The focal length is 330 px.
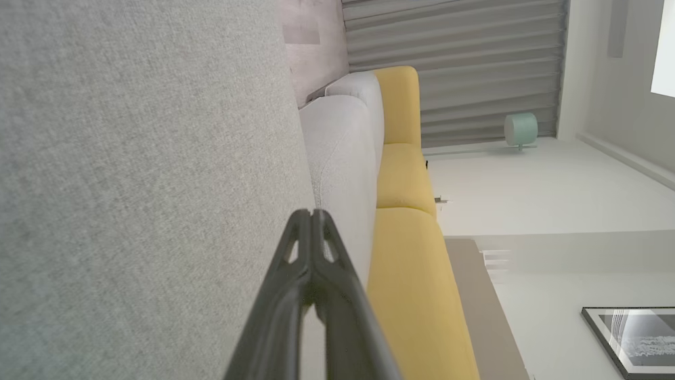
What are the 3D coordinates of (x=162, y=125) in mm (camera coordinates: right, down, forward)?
(-86, -32, 155)

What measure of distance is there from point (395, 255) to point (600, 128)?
9.883ft

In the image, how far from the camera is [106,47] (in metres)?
0.127

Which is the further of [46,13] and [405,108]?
[405,108]

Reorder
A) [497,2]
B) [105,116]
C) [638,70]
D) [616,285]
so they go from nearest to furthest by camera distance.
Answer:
[105,116] < [616,285] < [638,70] < [497,2]

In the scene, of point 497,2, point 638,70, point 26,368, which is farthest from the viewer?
point 497,2

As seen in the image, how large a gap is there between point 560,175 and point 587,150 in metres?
0.709

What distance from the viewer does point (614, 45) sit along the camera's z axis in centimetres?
294.9

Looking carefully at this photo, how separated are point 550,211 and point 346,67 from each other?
2.190 meters

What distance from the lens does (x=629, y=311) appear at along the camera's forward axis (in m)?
1.689

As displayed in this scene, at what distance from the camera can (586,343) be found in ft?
5.133

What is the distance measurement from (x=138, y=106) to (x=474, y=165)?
3227 millimetres

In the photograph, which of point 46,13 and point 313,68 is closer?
point 46,13

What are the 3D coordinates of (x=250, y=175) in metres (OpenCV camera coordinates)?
(-0.065, -0.011, 0.244)

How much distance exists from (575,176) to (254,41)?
297.4 centimetres

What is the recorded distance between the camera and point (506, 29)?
324.6 centimetres

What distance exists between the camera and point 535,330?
5.463 ft

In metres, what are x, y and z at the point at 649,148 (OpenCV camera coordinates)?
(2.385, -0.316, 2.633)

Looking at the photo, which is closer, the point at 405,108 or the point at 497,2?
the point at 405,108

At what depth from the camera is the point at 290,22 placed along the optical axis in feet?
5.269

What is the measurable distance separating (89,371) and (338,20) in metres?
3.303

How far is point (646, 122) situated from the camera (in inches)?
104.89

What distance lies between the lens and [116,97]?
13.0 centimetres
